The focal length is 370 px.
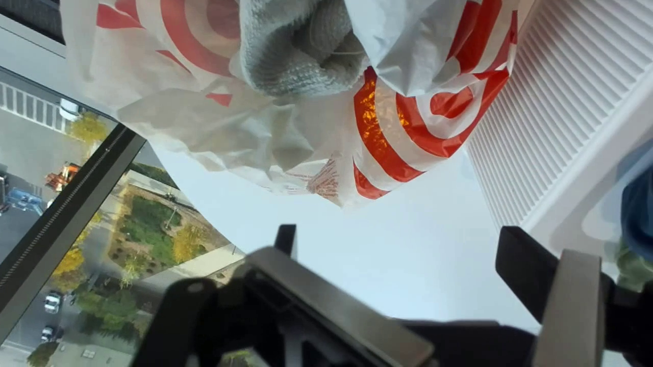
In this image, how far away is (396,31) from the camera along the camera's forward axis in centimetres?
20.2

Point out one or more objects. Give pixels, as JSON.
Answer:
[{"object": "grey knitted cloth", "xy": [301, 66]}]

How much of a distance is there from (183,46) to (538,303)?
27.3 cm

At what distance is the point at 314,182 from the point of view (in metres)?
0.459

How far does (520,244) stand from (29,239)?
1.083 meters

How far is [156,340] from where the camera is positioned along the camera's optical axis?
0.272 feet

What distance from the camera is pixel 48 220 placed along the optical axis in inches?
36.37

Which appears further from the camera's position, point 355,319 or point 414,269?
point 414,269

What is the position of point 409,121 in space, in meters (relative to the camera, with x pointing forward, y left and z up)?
(0.393, -0.085, 0.068)

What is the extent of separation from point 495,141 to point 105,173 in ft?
3.492

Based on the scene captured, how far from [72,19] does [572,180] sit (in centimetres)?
37.3

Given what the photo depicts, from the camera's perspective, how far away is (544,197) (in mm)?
290

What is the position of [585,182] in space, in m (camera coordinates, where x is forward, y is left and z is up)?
(0.269, -0.185, 0.002)

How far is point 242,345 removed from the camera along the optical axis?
0.369 ft

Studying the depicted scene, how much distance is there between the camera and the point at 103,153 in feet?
3.541

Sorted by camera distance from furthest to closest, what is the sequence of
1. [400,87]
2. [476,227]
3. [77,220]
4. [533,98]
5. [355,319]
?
[77,220] > [476,227] > [533,98] > [400,87] > [355,319]

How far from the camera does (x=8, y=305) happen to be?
32.26 inches

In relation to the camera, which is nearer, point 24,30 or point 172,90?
point 172,90
